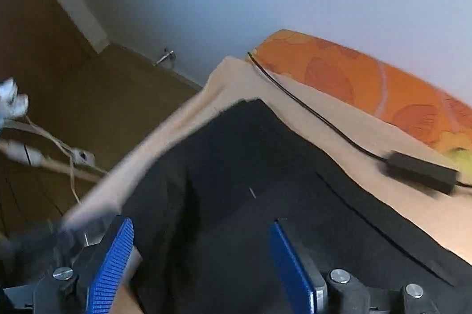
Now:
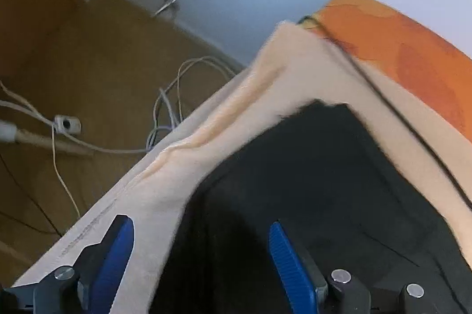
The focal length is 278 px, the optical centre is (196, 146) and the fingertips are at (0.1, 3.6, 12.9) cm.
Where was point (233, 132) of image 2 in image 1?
[190, 126]
